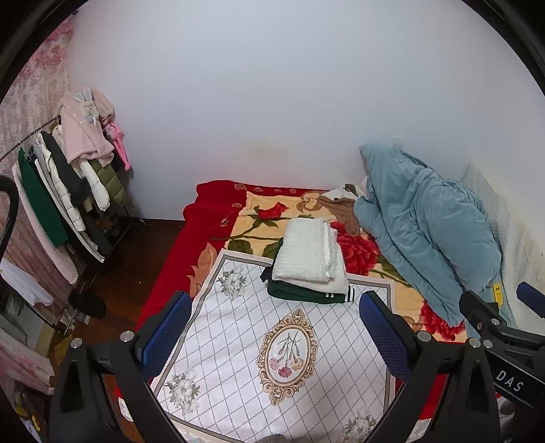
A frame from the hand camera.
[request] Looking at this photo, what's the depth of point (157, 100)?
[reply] It's about 98.8 cm away.
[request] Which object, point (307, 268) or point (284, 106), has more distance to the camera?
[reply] It would be point (284, 106).
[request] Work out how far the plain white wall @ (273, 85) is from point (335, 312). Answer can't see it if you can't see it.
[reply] Roughly 114.3 cm.
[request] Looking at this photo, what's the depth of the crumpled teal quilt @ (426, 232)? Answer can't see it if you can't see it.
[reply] The camera is 80.0 cm from the crumpled teal quilt @ (426, 232).
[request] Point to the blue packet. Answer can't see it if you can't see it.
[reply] can't see it
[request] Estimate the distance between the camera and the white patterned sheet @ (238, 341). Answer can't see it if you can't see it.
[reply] It's about 65.8 cm away.
